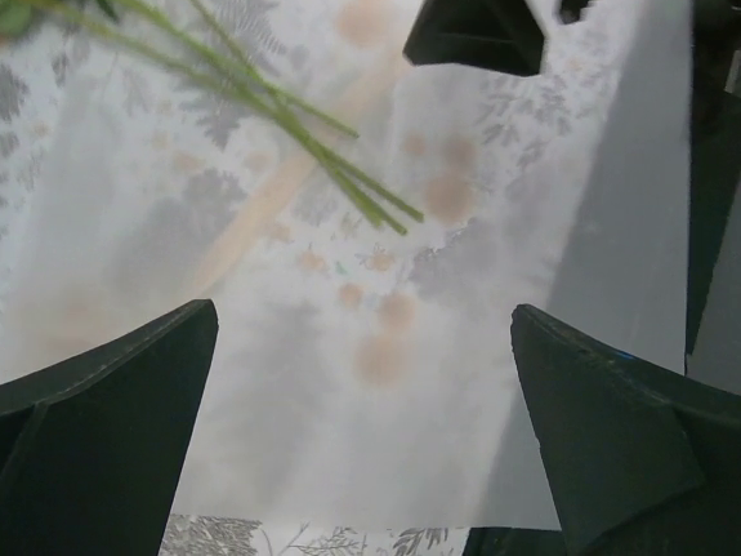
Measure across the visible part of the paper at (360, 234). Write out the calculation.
Actual span ≈ 55.7 cm
Endpoints: (14, 234), (683, 234)
Span in the image = 683 - 14 = 669 px
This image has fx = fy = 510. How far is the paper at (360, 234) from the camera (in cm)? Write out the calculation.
Distance from the camera = focal length * actual span / span in the image = 510 * 55.7 / 669 = 42.5 cm
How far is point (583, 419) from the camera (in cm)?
10.0
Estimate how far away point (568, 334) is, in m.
0.114
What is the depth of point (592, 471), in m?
0.096
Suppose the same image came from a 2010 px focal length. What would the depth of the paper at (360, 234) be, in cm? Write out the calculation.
Distance from the camera = focal length * actual span / span in the image = 2010 * 55.7 / 669 = 167.3 cm
